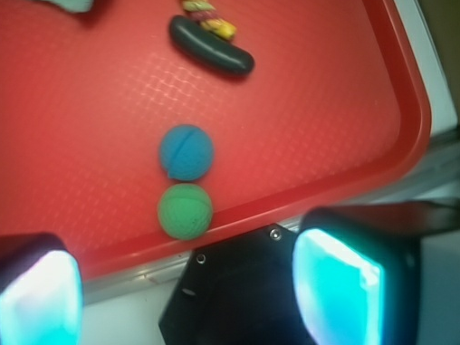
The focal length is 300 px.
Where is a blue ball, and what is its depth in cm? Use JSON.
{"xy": [186, 151], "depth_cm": 20.6}
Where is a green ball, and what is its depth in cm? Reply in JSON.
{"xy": [184, 211], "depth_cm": 20.2}
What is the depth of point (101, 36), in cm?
24.1
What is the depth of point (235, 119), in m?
0.241
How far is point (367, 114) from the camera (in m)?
0.244
